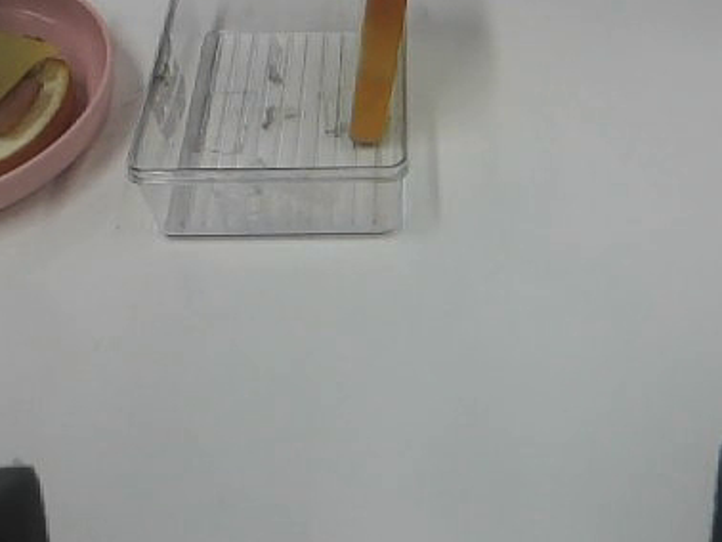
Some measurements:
3D dist pixel <507, 231> to pixel <318, 104> = 14.1cm.
range pixel <388, 145> to pixel <344, 354> = 13.6cm.
nearer item, pixel <268, 516> vs pixel <721, 207> = Pixel <268, 516>.
sensor-to-pixel <344, 354> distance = 42.9cm.
distance pixel <268, 516> to pixel <459, 319> = 12.6cm.
larger camera distance pixel <318, 104> or pixel <459, 319> = Pixel <318, 104>.
